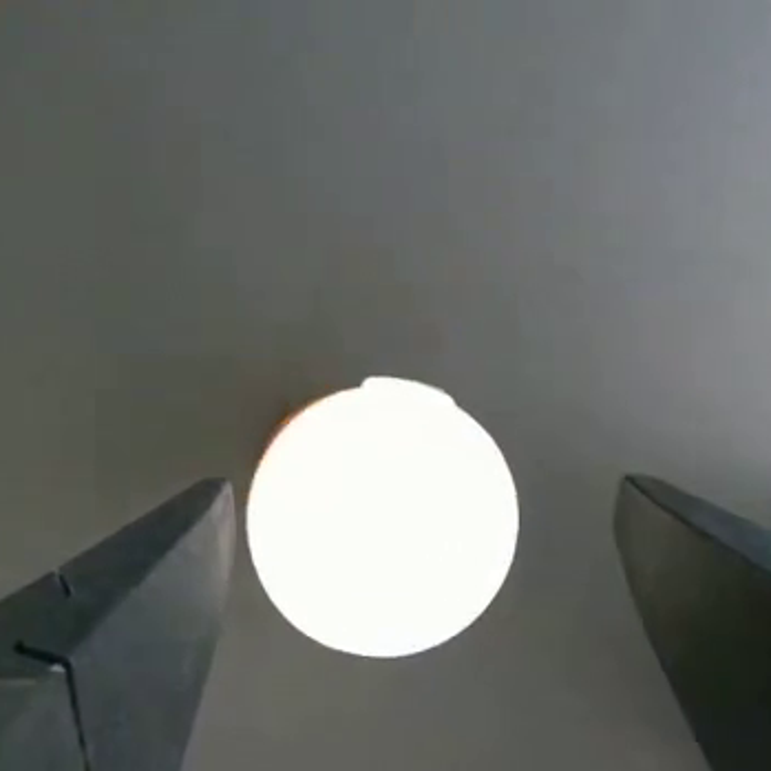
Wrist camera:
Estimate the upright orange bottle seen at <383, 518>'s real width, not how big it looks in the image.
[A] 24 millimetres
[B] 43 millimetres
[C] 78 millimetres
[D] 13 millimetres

[B] 43 millimetres

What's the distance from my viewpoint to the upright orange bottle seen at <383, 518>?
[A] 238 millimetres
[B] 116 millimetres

[B] 116 millimetres

